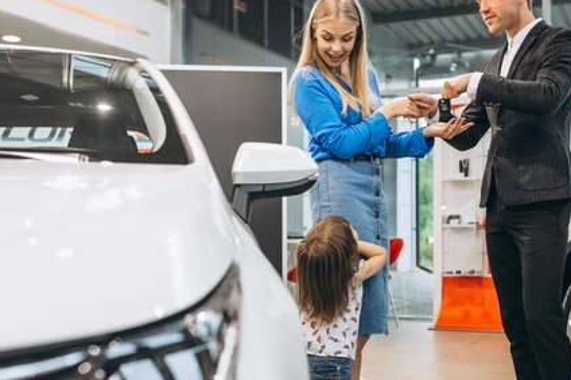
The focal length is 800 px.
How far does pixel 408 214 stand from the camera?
32.5 feet

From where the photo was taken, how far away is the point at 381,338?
663 cm

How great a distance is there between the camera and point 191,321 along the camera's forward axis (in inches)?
36.8

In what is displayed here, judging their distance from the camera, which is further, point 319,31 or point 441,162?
point 441,162

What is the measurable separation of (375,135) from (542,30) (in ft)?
2.12

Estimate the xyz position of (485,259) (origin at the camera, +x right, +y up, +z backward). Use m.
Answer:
(1.80, -0.63, -7.18)

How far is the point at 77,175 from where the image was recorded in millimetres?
1195

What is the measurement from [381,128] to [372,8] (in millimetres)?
7372

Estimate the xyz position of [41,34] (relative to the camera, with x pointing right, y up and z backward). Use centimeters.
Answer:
(-245, 155, -803)

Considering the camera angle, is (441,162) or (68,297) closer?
(68,297)

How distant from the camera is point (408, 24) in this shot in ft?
32.0

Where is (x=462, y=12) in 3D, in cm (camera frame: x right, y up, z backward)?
(203, 203, -927)

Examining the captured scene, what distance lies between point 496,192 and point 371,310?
569 millimetres

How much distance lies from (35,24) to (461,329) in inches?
194

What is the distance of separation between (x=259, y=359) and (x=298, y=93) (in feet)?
5.47

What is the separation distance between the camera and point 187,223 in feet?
3.54

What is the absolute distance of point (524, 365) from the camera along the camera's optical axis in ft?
8.88

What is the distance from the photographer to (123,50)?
8.93 m

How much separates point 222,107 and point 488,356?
2502 mm

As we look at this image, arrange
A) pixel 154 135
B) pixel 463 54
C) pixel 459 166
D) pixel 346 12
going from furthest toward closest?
pixel 463 54 → pixel 459 166 → pixel 346 12 → pixel 154 135

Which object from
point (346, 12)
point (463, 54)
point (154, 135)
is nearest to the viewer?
point (154, 135)

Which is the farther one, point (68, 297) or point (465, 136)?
point (465, 136)

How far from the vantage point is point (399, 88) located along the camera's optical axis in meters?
8.96
